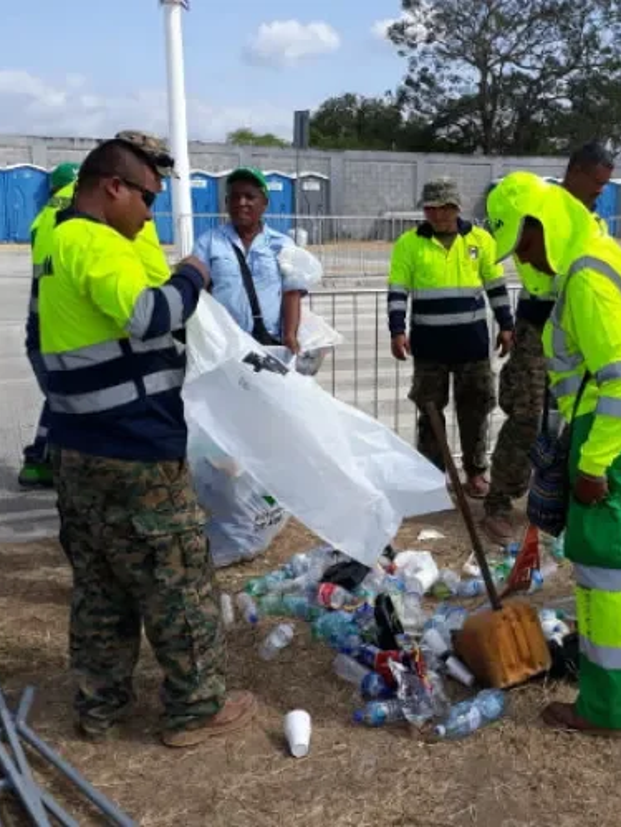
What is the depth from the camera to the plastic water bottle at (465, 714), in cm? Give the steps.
Edges: (434, 733), (505, 697)
Physical size across the line of sight ≈ 29.3 cm
Size in pixels = sqrt((505 - 434)^2 + (733 - 697)^2) = 80 px
Focal length ≈ 960 px
Distance = focal length * physical size / size in pixels = 960 * 29.3 / 80 = 351.6 cm
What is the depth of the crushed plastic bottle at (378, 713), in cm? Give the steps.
Edges: (353, 716), (402, 712)
Physical size across the line of sight ≈ 18.1 cm
Size in pixels = sqrt((402 - 353)^2 + (716 - 712)^2) = 49 px
Distance = focal length * physical size / size in pixels = 960 * 18.1 / 49 = 354.6 cm
